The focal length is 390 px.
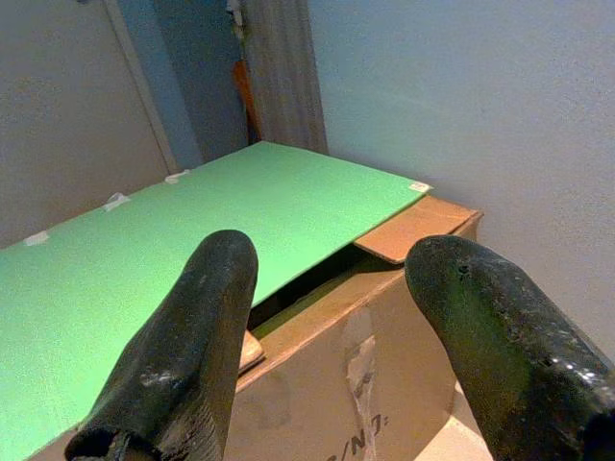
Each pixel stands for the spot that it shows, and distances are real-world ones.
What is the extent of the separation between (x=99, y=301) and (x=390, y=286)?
343 millimetres

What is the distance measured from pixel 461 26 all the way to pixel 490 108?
0.328ft

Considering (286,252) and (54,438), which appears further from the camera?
(286,252)

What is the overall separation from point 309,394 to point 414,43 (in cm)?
44.7

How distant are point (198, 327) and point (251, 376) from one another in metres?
0.317

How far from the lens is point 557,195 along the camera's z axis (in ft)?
1.471

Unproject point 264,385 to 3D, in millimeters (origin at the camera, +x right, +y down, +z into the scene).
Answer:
(-40, 148, 361)

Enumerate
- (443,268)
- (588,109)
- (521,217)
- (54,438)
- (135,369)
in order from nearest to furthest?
(135,369) → (443,268) → (54,438) → (588,109) → (521,217)

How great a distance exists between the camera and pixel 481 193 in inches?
20.40

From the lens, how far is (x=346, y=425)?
0.476 meters

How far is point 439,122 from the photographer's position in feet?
1.723

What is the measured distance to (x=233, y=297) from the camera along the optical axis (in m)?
0.079

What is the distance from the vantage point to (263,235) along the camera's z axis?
0.524 meters

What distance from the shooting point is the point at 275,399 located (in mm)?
375

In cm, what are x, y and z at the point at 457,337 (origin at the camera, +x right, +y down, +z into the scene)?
(3.2, 2.4, 8.2)

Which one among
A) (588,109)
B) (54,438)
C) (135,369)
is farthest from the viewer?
(588,109)

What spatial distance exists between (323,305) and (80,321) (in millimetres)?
276

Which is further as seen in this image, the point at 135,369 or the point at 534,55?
the point at 534,55

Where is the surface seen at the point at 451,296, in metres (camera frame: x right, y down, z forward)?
(0.030, 0.015, 0.082)

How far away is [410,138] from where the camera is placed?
57.5cm

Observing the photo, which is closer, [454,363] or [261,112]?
[454,363]

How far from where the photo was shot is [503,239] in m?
0.522

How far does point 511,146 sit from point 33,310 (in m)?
0.612
